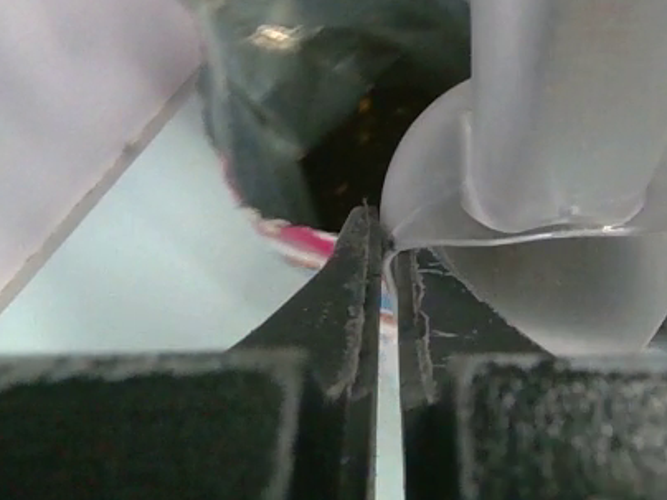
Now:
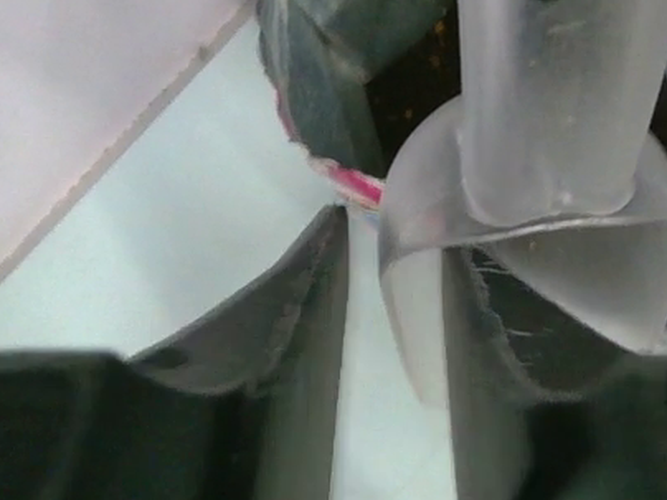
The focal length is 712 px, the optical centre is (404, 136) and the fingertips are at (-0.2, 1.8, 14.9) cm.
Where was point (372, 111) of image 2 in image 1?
[307, 186]
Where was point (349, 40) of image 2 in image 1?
[283, 117]
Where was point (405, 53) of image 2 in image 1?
[335, 130]
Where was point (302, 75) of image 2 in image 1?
[244, 149]
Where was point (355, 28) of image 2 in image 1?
[289, 106]
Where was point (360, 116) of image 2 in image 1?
[297, 190]
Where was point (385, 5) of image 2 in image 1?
[314, 84]
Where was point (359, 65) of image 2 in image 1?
[293, 141]
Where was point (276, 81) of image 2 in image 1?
[222, 153]
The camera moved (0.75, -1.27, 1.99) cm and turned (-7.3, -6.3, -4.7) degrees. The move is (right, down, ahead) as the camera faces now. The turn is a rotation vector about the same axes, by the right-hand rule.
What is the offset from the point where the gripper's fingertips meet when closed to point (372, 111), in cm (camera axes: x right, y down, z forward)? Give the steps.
Match in image 1: (307, 186)
Lens distortion: small
Corrected for the turn = (307, 186) rotated by (7.3, 6.3, 4.7) degrees = (386, 90)
Parallax in y = 90 - 111 = -21 px
Pixels from centre = 90 - 136 = -46 px
Depth = (focal length × move down - pixels from centre × move ahead) / parallax = (712 × (-1.27) - (-46) × 1.99) / (-21) = (-904.24 - (-91.54)) / (-21) = -812.7 / (-21) = 38.7 cm
Right of the camera = (x - centre x) × depth / focal length = (372 - 404) × 38.7 / 712 = -1.7 cm
Down from the camera = (y - centre y) × depth / focal length = (111 - 136) × 38.7 / 712 = -1.4 cm
Offset = (right, down, depth) - fingertips = (-1.7, -1.4, 38.7) - (-0.2, 1.8, 14.9) = (-1.5, -3.2, 23.8) cm
Between the fingers? no
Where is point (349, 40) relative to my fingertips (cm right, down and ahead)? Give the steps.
Match in image 1: (283, 117)
Lens distortion: small
Corrected for the turn = (283, 117) rotated by (7.3, 6.3, 4.7) degrees = (367, 20)
Parallax in y = 20 - 40 = -20 px
Pixels from centre = 20 - 136 = -116 px
Depth = (focal length × move down - pixels from centre × move ahead) / parallax = (712 × (-1.27) - (-116) × 1.99) / (-20) = (-904.24 - (-230.84)) / (-20) = -673.4 / (-20) = 33.7 cm
Right of the camera = (x - centre x) × depth / focal length = (349 - 404) × 33.7 / 712 = -2.6 cm
Down from the camera = (y - centre y) × depth / focal length = (40 - 136) × 33.7 / 712 = -4.5 cm
Offset = (right, down, depth) - fingertips = (-2.6, -4.5, 33.7) - (-0.2, 1.8, 14.9) = (-2.4, -6.3, 18.8) cm
Between the fingers? no
